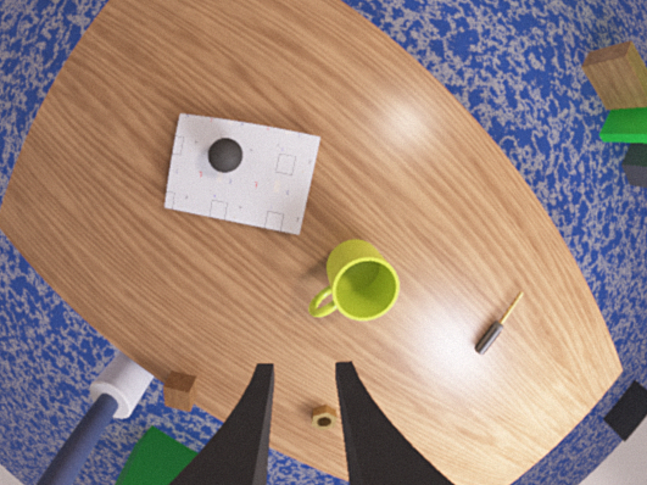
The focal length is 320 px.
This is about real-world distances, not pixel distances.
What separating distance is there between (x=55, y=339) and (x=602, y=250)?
3033 millimetres

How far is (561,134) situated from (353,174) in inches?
54.03

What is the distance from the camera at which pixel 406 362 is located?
0.455 m

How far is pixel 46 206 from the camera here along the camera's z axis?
1.164 feet

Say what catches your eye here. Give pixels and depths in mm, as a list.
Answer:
- nut [323, 422]: 463 mm
- book [250, 188]: 357 mm
- cube [180, 390]: 396 mm
- screwdriver [495, 329]: 434 mm
- mug [357, 283]: 412 mm
- ball [224, 155]: 309 mm

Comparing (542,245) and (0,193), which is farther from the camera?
(0,193)

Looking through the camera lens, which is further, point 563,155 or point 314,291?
point 563,155

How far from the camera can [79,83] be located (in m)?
0.317

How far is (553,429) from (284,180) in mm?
871

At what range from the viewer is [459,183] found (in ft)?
1.291

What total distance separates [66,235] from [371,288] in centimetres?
46.0

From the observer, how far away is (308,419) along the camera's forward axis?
1.547 feet

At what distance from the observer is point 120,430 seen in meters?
1.358

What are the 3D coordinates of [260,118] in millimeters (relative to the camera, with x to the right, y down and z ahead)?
(-75, -150, 357)

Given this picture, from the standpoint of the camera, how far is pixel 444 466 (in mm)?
540

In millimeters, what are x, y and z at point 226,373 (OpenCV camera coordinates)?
(-147, 202, 439)

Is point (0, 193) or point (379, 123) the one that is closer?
point (379, 123)

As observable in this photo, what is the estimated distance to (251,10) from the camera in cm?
32.0
